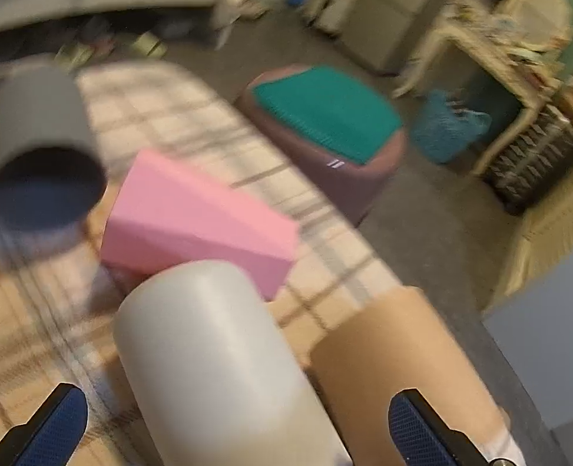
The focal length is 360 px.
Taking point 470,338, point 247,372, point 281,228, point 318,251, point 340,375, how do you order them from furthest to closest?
1. point 470,338
2. point 318,251
3. point 281,228
4. point 340,375
5. point 247,372

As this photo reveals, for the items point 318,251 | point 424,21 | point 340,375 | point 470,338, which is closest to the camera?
point 340,375

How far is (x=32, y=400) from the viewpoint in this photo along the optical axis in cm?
12.7

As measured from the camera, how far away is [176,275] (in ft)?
0.436

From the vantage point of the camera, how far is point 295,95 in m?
0.512

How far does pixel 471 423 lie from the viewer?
0.127m

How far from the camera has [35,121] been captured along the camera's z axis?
0.480 feet

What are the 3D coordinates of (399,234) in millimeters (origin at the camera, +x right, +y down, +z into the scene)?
(401, -2, 1246)

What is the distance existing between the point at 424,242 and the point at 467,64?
59.99 inches

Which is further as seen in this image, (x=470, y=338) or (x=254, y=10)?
(x=254, y=10)

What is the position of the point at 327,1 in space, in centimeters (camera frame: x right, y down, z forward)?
(35.5, -171.9, 228.7)

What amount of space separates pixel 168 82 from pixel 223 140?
0.102m

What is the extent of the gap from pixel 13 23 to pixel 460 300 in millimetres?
1800

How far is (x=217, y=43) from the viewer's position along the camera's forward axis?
1564mm

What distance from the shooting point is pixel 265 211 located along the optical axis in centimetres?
19.3

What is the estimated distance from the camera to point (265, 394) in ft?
0.374

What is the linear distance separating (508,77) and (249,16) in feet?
5.281

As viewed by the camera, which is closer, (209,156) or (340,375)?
(340,375)

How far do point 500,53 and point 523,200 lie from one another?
878mm

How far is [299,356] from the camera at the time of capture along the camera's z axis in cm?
20.6

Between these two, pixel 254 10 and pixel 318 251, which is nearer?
pixel 318 251

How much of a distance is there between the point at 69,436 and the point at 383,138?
55.6 centimetres

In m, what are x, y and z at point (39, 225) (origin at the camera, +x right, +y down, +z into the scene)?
(-0.145, -0.009, 0.180)
